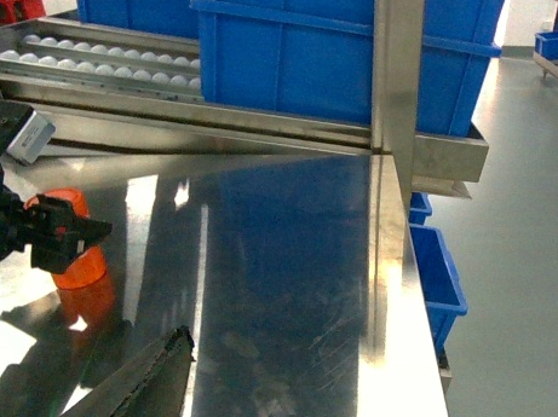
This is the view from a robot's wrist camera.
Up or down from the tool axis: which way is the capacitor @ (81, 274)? down
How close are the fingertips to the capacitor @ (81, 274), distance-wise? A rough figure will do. about 43 cm
